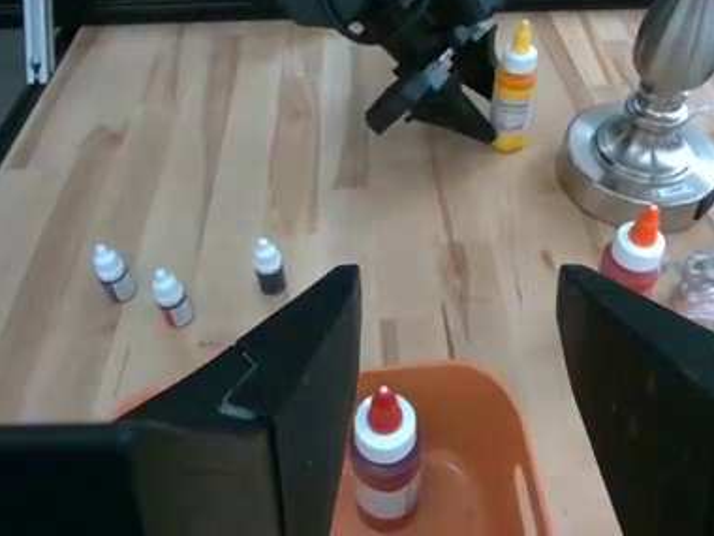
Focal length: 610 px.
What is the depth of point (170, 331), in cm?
40.9
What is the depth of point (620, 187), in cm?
46.9
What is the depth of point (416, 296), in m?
0.43
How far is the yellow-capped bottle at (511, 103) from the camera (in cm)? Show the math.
Physical size ≈ 11.5 cm
Edge pixels: (505, 151), (524, 19)
Size in the image = √((524 − 505)² + (151 − 19)²) = 133 px
Distance from the camera = focal length × physical size / size in the image = 610 × 11.5 / 133 = 52.7 cm
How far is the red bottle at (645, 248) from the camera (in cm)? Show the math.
Physical size ≈ 2.7 cm
Edge pixels: (616, 234), (662, 257)
Size in the image = √((662 − 616)² + (257 − 234)²) = 51 px
Distance from the camera = focal length × physical size / size in the image = 610 × 2.7 / 51 = 32.3 cm
